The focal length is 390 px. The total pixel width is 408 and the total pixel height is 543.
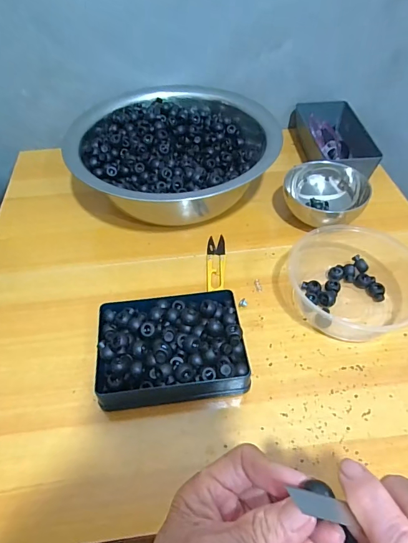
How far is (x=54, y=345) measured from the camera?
423 millimetres

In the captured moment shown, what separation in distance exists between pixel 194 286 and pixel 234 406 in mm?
149

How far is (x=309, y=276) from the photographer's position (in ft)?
1.536

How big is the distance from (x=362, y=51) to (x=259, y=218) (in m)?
0.344

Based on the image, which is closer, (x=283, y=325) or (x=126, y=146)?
(x=283, y=325)

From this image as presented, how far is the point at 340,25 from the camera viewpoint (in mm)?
604

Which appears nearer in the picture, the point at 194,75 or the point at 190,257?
the point at 190,257

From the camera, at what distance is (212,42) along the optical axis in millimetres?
604

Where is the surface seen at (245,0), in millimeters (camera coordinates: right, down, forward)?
(60, -390, 560)

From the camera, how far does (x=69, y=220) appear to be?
0.563m

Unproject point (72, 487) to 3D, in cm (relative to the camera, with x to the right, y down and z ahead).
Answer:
(-11.2, 18.3, 33.0)

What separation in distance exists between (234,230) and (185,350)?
215mm

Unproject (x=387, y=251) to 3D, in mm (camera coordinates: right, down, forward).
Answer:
(233, -25, 495)

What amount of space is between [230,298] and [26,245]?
0.300 meters

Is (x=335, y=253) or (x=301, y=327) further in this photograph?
(x=335, y=253)

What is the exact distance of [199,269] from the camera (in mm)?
483

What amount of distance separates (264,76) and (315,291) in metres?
0.392

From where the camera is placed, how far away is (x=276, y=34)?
1.952 ft

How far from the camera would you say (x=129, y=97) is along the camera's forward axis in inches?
24.49

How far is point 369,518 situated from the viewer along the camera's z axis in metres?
0.180

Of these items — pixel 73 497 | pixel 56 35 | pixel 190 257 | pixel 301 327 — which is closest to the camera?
pixel 73 497

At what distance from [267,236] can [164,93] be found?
29.0 cm

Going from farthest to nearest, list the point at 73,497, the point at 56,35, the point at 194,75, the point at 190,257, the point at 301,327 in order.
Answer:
1. the point at 194,75
2. the point at 56,35
3. the point at 190,257
4. the point at 301,327
5. the point at 73,497
